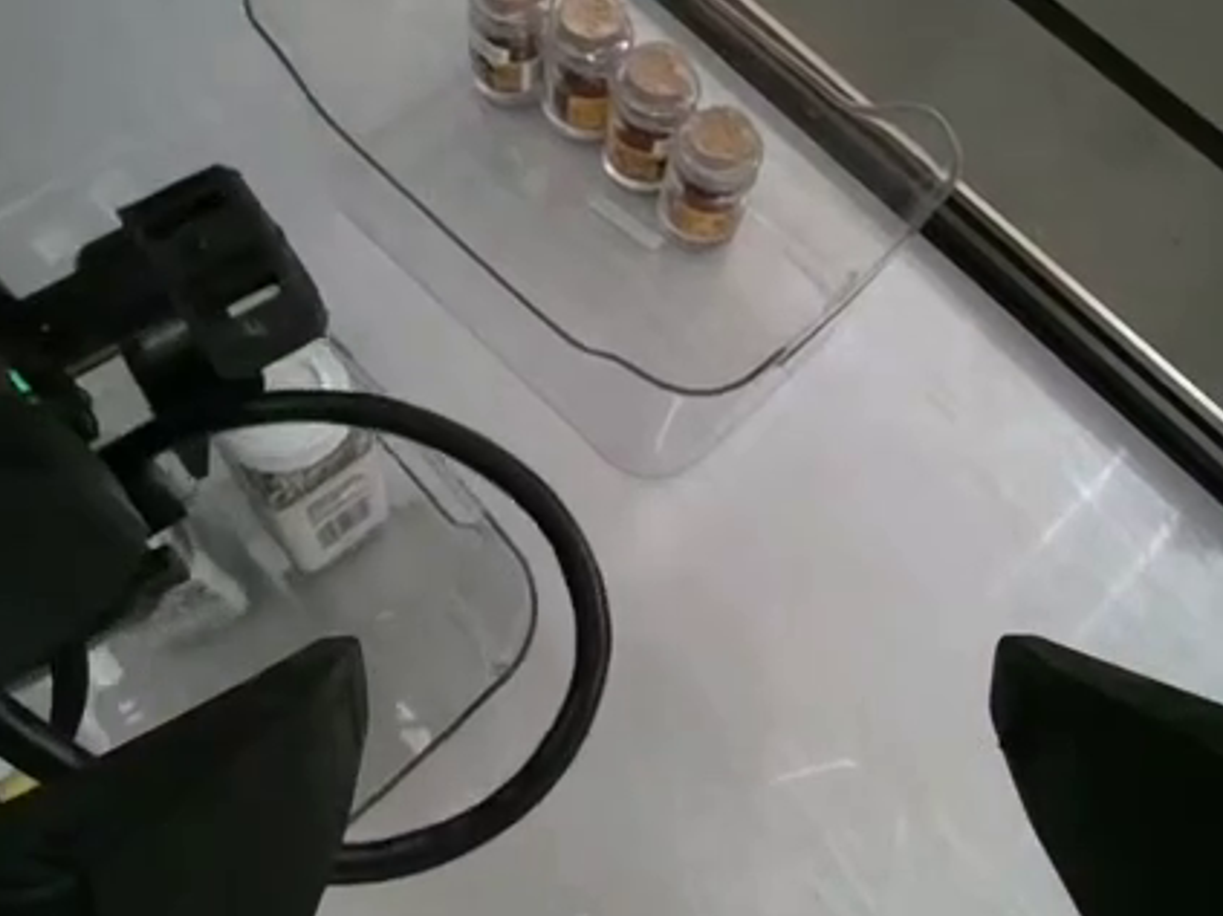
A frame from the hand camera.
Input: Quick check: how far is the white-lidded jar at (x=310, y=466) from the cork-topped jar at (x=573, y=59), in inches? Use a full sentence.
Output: The white-lidded jar at (x=310, y=466) and the cork-topped jar at (x=573, y=59) are 9.6 in apart.
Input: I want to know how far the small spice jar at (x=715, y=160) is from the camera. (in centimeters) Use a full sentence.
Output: The small spice jar at (x=715, y=160) is at a depth of 40.0 cm.
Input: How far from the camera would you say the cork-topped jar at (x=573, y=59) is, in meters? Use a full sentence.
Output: The distance from the camera to the cork-topped jar at (x=573, y=59) is 0.423 m.
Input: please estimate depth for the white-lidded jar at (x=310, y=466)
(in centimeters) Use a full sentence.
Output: Relative to the camera, the white-lidded jar at (x=310, y=466) sits at a depth of 29.6 cm.
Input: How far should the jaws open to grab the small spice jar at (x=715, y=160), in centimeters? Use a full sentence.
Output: A gripper closing on the small spice jar at (x=715, y=160) needs an opening of about 3.8 cm.
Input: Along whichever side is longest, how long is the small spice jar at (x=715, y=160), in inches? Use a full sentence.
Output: Judging from the image, the small spice jar at (x=715, y=160) is about 2.4 in long.
